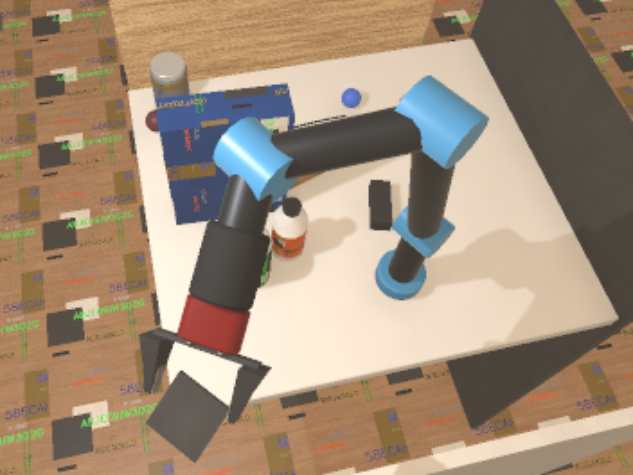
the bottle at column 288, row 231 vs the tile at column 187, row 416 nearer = The tile
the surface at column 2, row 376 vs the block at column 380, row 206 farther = The surface at column 2, row 376
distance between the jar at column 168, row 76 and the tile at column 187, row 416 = 71.6 centimetres
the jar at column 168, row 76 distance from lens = 117.1 centimetres
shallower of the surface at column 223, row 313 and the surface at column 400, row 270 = The surface at column 223, row 313
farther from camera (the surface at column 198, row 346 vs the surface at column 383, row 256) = The surface at column 383, row 256
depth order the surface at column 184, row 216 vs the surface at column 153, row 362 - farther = The surface at column 184, row 216
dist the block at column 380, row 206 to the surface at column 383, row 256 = 10.2 centimetres
